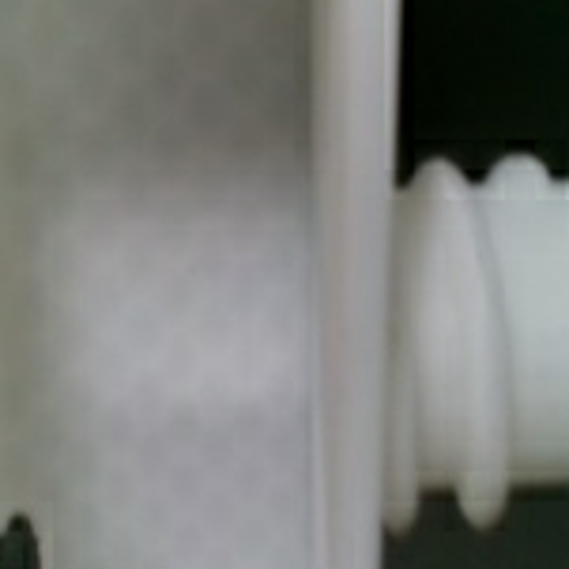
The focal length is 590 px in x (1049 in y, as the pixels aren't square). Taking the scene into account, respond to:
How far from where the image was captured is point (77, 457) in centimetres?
10.2

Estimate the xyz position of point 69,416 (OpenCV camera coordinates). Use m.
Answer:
(-0.035, 0.012, 0.100)

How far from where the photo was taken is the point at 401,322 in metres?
0.062

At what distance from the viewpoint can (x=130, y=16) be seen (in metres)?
0.087

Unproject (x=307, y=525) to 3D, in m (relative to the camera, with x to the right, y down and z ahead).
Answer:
(0.004, 0.024, 0.106)

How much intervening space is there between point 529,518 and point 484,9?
0.054 m

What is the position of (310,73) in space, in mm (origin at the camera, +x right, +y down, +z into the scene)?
(4, -18, 89)

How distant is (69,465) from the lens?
10.2cm

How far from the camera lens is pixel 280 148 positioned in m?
0.092

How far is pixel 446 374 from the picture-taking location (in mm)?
61

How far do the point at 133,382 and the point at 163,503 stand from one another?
0.045 ft

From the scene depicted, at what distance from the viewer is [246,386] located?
0.100 metres

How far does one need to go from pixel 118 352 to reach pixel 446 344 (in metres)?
0.057

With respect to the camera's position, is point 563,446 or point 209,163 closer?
point 563,446

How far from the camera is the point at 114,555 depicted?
10.6cm

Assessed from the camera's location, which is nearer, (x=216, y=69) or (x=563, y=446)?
(x=563, y=446)

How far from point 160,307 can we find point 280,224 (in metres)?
0.021

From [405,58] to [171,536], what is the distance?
61 millimetres

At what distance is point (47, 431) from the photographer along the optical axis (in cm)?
10.0

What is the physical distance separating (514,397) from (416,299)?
12 millimetres

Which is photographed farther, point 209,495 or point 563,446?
point 209,495
